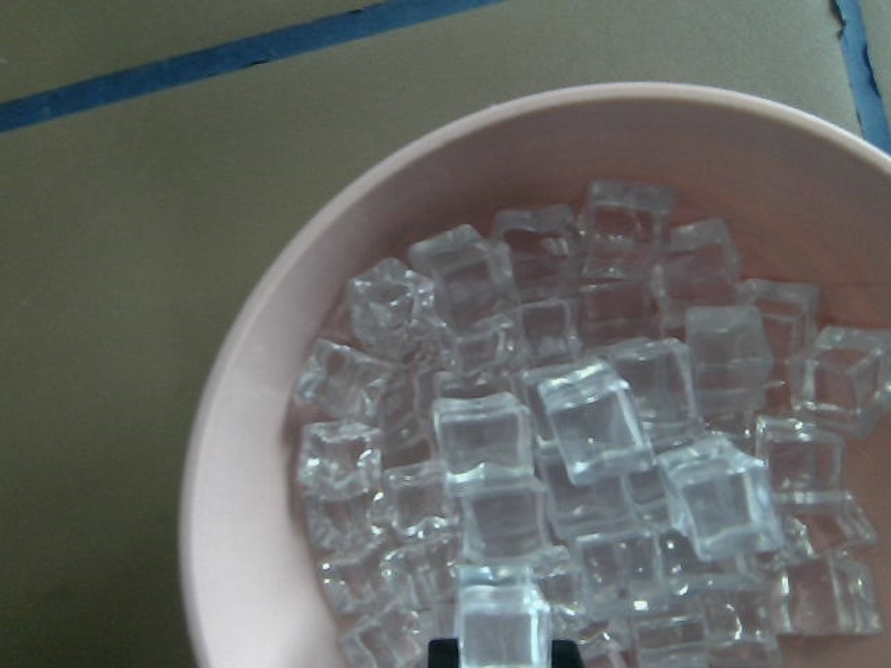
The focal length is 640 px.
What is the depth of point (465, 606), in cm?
13.7
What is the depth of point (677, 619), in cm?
18.4
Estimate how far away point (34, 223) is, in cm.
23.2
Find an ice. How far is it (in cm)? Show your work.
Location: (483, 434)
Edge pixels: (439, 443), (530, 429)
Apparent span = √((530 − 439)² + (443 − 429)²) = 92 px
True span ≈ 2.6 cm
Depth = focal length × true span / apparent span = 640 × 2.6 / 92 = 18.1 cm
